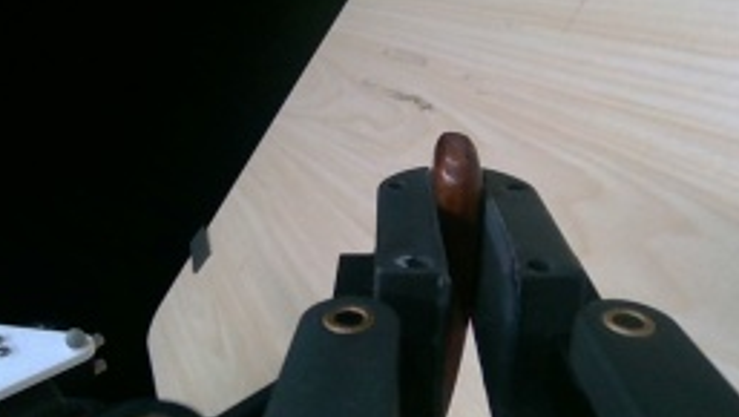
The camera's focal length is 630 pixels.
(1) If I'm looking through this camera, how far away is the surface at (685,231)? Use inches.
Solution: 7.4 in.
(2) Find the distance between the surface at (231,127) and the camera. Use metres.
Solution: 1.090 m.
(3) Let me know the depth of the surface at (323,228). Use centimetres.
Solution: 36.5 cm.
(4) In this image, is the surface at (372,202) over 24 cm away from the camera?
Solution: Yes.
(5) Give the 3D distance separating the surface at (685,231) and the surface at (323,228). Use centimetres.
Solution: 21.5 cm.
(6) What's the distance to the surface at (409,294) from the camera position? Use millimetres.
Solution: 76 mm.
